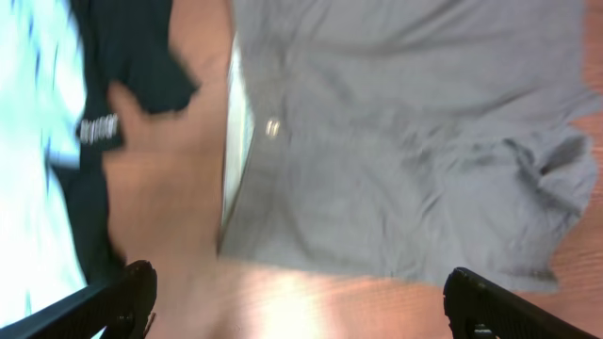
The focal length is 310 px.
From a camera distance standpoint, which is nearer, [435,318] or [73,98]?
[73,98]

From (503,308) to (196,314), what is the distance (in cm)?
41.8

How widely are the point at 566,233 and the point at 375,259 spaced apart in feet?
1.040

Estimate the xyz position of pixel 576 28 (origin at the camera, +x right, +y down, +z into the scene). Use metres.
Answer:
(0.401, -0.208, 0.446)

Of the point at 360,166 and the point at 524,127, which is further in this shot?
the point at 524,127

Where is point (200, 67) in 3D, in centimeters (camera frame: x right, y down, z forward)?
(-12.8, -12.8, 37.9)

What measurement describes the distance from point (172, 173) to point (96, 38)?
0.174 m

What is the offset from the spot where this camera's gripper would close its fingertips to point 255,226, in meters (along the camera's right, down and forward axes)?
(-0.062, 0.041, 0.312)

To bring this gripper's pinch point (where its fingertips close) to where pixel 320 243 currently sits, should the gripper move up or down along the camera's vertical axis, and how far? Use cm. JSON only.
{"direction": "down", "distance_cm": 6.7}

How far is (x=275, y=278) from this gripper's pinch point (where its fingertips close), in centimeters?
34.4

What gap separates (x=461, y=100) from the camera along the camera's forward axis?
1.415 feet

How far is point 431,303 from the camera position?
0.455 metres

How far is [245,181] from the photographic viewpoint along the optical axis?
1.312ft

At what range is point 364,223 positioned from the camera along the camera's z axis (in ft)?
1.399

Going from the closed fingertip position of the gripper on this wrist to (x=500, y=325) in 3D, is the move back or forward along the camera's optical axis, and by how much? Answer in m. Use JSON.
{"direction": "back", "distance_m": 0.025}

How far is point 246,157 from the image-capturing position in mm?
397

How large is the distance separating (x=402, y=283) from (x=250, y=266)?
222mm

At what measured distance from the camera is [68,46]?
1.092 ft

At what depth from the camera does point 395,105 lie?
0.419 m

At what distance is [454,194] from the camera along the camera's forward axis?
1.446 feet

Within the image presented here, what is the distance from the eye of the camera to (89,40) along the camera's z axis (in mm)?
340

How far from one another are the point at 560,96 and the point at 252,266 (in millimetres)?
514

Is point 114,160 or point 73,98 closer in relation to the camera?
point 73,98

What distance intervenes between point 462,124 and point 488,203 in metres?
0.125

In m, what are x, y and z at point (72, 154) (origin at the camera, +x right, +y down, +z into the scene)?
(-0.260, -0.017, 0.341)
